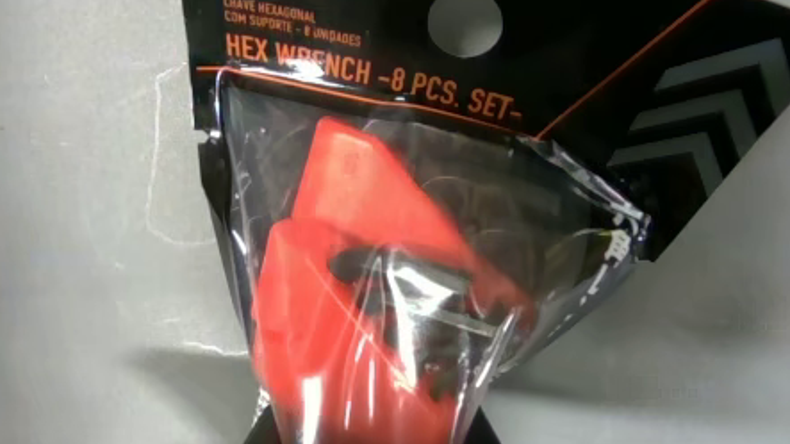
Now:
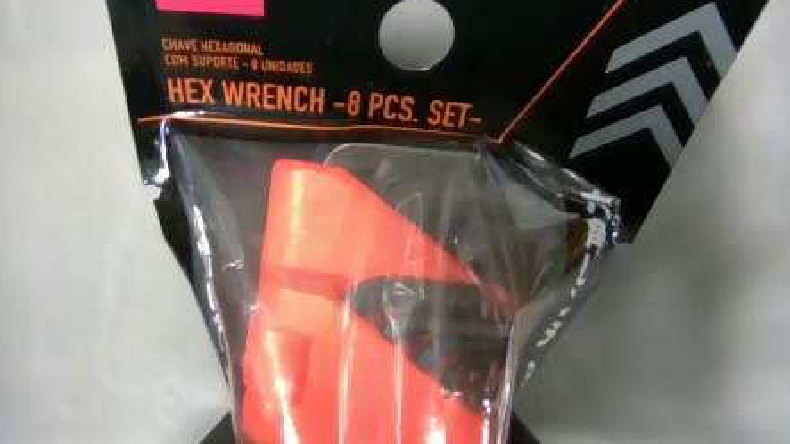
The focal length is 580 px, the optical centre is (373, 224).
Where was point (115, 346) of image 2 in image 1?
[167, 193]
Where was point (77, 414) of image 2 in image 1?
[128, 268]
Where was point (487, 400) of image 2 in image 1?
moved
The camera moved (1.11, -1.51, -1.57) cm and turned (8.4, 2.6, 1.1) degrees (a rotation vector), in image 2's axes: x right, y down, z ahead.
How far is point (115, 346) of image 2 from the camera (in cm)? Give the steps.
Match in image 1: (167, 193)
Lens distortion: small
Without the rotation = (167, 193) rotated by (-8.4, -2.6, -1.1) degrees = (136, 283)
Shift in y = 283 − 346 = -63 px
Pixels from centre = 283 − 224 = 59 px
Depth = (focal length × move down − pixels from centre × move ahead) / shift = (580 × (-1.51) − 59 × (-1.57)) / (-63) = (-875.8 − (-92.63)) / (-63) = -783.17 / (-63) = 12.4 cm
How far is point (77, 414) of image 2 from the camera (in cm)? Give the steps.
Match in image 1: (128, 268)
Lens distortion: small
Without the rotation = (128, 268) rotated by (-8.4, -2.6, -1.1) degrees = (92, 362)
Shift in y = 362 − 414 = -52 px
Pixels from centre = 362 − 224 = 138 px
Depth = (focal length × move down − pixels from centre × move ahead) / shift = (580 × (-1.51) − 138 × (-1.57)) / (-52) = (-875.8 − (-216.66)) / (-52) = -659.14 / (-52) = 12.7 cm
